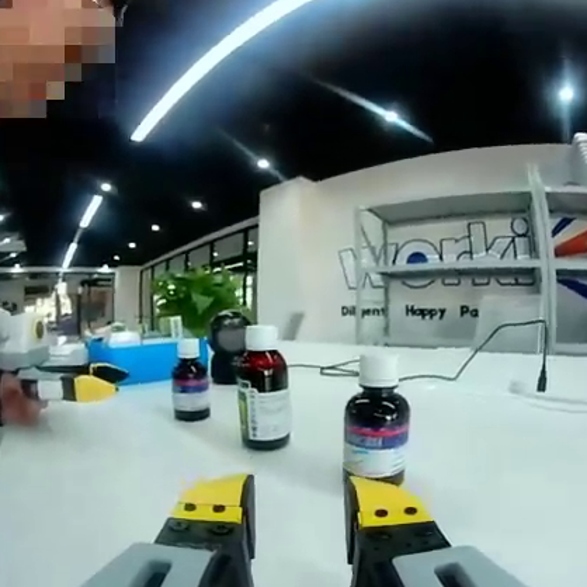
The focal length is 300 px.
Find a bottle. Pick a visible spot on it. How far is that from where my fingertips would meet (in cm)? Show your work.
Where the fingertips would meet: pixel (334, 457), depth ≈ 12.8 cm
Bottle: pixel (261, 372), depth ≈ 25.7 cm
Forward = object depth − fingertip depth = 25.7 − 12.8 = 12.9 cm
Right of the fingertips ≈ -5.3 cm
Down from the fingertips ≈ -2.3 cm
Distance = √(forward² + right² + down²) = √(12.9² + (-5.3)² + (-2.3)²) = 14.1 cm
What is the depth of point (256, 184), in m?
3.54
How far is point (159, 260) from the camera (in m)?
6.01
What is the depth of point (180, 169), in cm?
298.9
